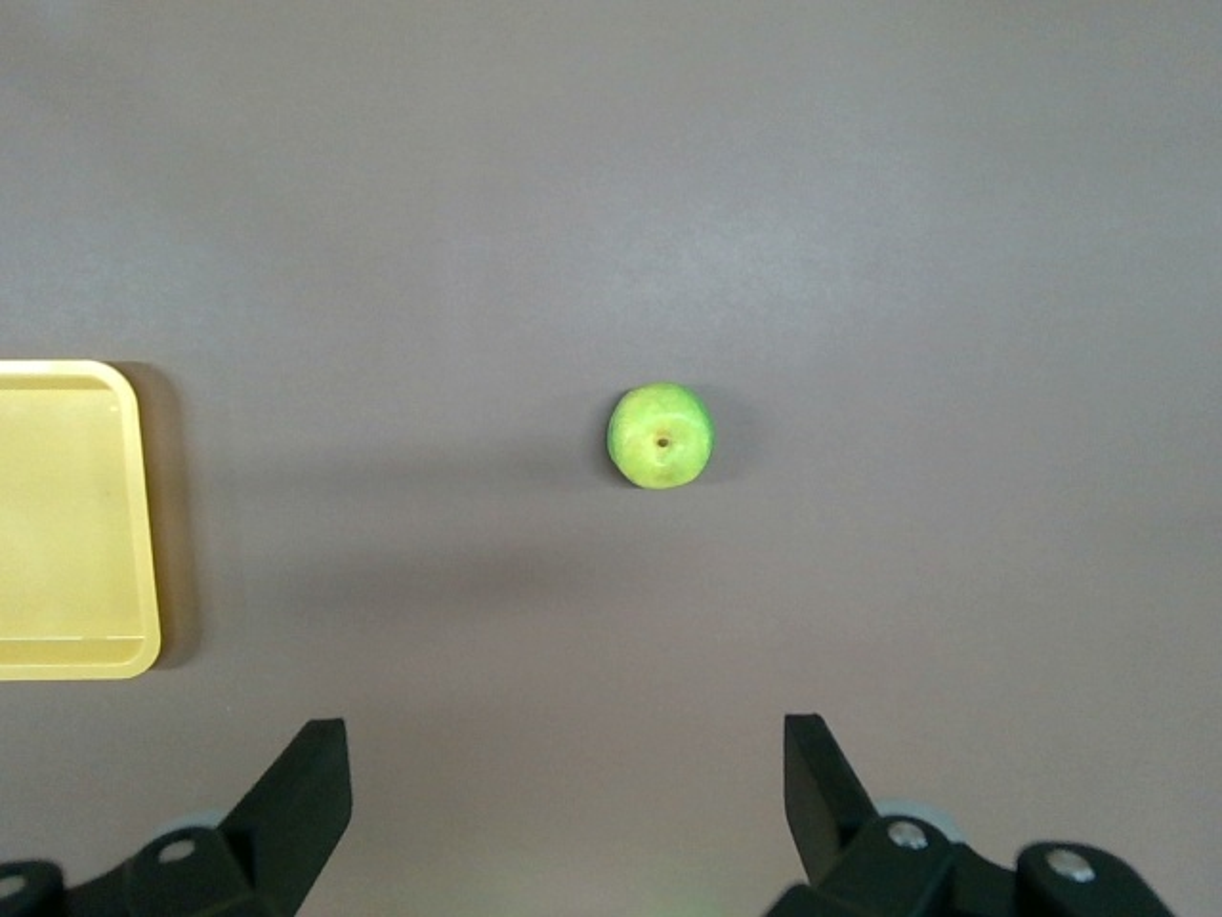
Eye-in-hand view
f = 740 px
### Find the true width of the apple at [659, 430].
79 millimeters

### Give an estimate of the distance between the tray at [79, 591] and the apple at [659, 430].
That's roughly 519 millimeters.

